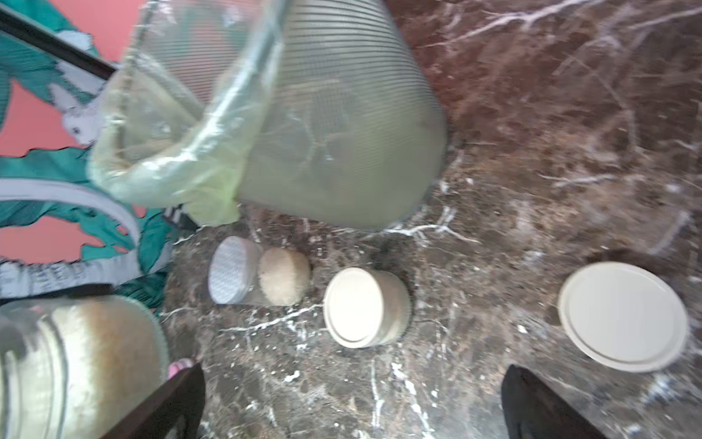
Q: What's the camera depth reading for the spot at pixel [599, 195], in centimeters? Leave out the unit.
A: 28.7
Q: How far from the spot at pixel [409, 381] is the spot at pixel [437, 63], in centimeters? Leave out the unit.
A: 38.6
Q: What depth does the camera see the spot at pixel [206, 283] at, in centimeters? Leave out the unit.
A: 65.0
